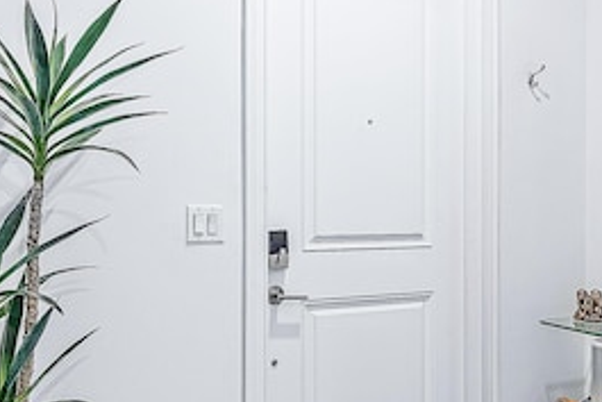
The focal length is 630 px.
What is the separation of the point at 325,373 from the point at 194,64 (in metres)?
1.15

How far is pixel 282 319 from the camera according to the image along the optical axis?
2159 millimetres

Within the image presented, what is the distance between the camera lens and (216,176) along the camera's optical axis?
1971mm

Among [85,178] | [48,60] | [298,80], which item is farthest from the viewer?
[298,80]

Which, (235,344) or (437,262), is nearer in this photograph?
(235,344)

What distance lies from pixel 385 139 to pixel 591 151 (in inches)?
38.0

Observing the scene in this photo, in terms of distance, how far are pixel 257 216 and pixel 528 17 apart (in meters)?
1.41

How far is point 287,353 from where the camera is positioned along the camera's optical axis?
2.16 meters

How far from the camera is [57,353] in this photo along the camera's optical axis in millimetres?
1746

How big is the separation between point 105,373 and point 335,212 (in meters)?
0.95

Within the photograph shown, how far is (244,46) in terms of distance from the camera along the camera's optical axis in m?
2.01

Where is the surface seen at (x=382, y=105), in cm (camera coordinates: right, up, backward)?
(30, 35, -234)

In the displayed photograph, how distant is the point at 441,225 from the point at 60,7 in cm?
155

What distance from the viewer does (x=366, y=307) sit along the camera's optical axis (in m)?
2.31

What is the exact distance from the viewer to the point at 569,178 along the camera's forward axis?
2.65 m

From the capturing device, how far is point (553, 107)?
8.57 feet

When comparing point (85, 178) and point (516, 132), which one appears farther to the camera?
point (516, 132)

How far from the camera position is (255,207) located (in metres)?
2.02

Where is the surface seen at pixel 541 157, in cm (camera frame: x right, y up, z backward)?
(97, 17, -258)

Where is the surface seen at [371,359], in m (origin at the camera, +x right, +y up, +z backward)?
(0.26, -0.59, -2.31)

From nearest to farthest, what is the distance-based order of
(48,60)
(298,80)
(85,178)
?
(48,60) → (85,178) → (298,80)

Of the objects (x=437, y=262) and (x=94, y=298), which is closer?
(x=94, y=298)

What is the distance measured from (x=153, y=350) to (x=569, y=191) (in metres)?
1.80
